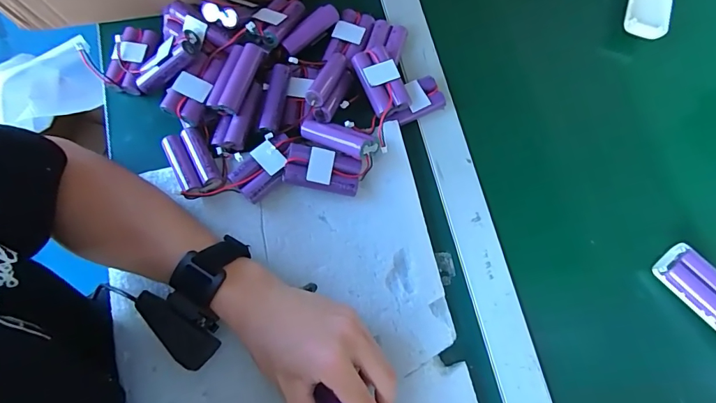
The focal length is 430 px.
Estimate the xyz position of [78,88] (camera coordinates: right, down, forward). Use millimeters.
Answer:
(-602, -243, 917)

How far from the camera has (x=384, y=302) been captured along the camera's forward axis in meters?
0.37

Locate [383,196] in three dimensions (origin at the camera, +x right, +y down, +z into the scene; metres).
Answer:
(0.024, -0.005, 0.393)

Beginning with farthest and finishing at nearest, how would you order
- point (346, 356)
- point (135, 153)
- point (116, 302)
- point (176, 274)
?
point (135, 153)
point (116, 302)
point (176, 274)
point (346, 356)

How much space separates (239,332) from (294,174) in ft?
0.45

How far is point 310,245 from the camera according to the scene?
382 mm

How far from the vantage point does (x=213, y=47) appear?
0.41 meters

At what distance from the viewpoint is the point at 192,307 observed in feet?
1.07

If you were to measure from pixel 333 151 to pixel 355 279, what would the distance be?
11.4cm

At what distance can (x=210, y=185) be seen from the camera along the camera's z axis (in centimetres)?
37.3

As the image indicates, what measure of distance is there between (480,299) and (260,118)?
260 millimetres

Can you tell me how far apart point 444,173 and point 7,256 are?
13.55 inches

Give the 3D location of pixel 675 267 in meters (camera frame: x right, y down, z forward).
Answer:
(0.288, 0.060, 0.387)

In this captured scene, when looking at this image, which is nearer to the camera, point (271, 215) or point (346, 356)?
point (346, 356)

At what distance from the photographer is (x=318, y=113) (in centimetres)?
39.2

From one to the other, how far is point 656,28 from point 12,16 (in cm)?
64.8

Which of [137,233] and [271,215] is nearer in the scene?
[137,233]

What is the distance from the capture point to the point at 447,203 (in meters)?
0.41

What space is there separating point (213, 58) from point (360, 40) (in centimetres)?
14.6

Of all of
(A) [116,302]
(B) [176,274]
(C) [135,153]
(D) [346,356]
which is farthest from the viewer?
(C) [135,153]

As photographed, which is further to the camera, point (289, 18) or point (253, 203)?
point (289, 18)

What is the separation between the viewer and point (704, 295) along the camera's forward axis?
0.38 meters

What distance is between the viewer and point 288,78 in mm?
403
